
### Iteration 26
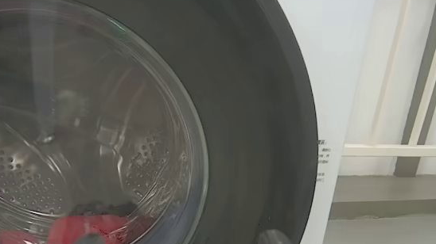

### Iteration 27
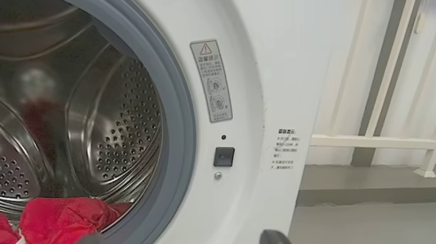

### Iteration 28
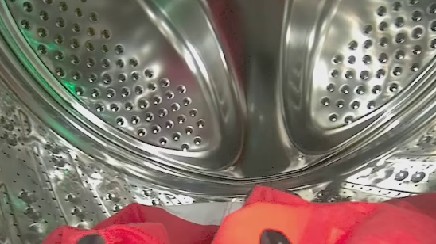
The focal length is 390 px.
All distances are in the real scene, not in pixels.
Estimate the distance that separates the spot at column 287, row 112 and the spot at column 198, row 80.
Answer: The distance is about 9.3 cm.
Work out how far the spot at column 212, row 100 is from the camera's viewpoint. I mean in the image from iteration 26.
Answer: 33.3 cm from the camera.
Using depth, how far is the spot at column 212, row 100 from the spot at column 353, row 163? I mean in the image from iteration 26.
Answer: They're about 152.3 cm apart.
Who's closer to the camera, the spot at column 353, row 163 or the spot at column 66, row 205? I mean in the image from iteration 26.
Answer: It's the spot at column 66, row 205.
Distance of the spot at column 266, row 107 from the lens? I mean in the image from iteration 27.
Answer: Approximately 40.4 cm.
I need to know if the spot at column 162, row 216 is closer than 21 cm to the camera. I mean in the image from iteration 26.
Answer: No
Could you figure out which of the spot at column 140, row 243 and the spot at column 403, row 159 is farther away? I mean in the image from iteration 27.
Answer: The spot at column 403, row 159 sits farther back.
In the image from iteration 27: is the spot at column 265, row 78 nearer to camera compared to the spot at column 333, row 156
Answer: Yes
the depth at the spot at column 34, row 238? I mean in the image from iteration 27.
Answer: The spot at column 34, row 238 sits about 41.9 cm away.
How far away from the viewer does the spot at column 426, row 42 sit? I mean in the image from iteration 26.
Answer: Around 166.7 cm.
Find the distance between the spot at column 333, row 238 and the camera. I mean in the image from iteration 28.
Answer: 12.3 cm.
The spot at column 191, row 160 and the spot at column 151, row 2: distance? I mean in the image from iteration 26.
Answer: Approximately 14.7 cm.
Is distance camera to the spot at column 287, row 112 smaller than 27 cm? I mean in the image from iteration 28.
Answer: No
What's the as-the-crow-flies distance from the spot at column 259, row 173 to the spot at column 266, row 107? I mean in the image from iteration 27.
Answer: Close to 7.1 cm.
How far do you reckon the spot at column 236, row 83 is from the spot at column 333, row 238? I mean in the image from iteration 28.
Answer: Straight line: 28.5 cm.
